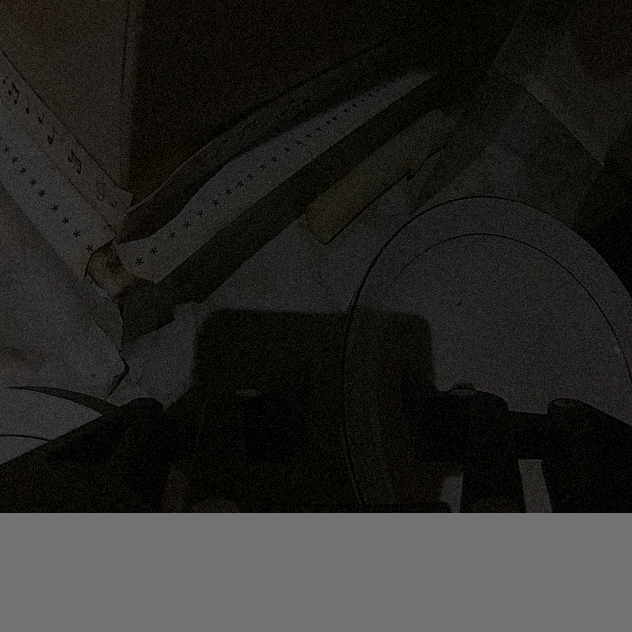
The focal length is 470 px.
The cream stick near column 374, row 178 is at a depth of 23.5 centimeters.
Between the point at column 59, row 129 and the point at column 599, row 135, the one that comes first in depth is the point at column 59, row 129.
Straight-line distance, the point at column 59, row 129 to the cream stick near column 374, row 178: 15.3 centimeters.
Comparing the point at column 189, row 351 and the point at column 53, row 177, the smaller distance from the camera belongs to the point at column 53, row 177.
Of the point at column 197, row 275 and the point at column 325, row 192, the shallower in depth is the point at column 197, row 275.
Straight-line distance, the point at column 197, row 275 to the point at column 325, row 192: 7.6 centimeters.
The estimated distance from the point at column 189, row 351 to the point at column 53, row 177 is 8.6 centimeters.
